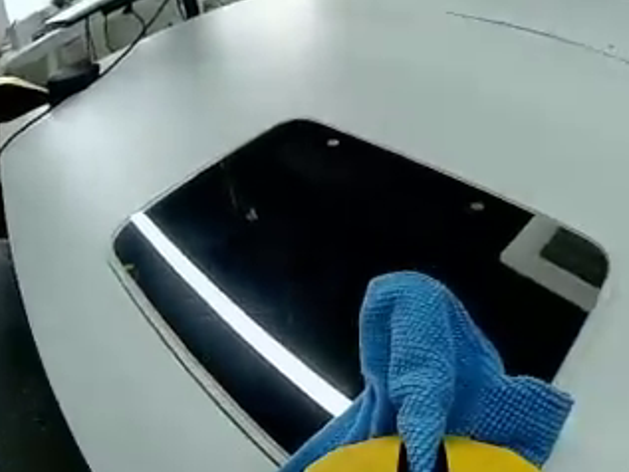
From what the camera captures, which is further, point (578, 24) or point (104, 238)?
point (578, 24)

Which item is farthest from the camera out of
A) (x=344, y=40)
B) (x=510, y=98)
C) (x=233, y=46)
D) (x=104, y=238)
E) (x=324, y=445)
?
(x=233, y=46)

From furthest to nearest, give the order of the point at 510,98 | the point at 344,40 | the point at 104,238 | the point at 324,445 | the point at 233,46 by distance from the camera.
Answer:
1. the point at 233,46
2. the point at 344,40
3. the point at 510,98
4. the point at 104,238
5. the point at 324,445

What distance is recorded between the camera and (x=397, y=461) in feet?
0.276

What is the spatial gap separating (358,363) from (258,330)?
4.3cm

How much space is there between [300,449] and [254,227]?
0.117 metres

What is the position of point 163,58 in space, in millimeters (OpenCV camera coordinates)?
(-215, -239, 511)

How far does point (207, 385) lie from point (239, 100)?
10.22 inches

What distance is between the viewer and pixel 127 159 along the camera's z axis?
1.001 ft

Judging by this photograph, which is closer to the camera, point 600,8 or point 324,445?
point 324,445

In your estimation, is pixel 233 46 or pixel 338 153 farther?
pixel 233 46

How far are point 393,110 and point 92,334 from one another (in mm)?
241

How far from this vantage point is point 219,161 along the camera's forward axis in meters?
0.266

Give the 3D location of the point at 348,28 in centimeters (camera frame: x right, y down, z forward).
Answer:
(3.2, -25.4, 46.8)

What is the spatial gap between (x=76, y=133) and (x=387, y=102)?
1.045 feet

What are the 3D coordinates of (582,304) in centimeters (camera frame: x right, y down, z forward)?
(10.6, 2.7, 14.1)

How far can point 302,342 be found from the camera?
0.515ft

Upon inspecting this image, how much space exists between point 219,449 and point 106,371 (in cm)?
7.0

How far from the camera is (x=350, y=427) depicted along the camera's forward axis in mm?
119

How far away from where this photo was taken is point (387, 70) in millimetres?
347

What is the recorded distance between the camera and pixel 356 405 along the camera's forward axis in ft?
0.409

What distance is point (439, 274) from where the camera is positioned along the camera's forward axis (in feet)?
0.550

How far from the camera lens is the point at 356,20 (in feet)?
1.625
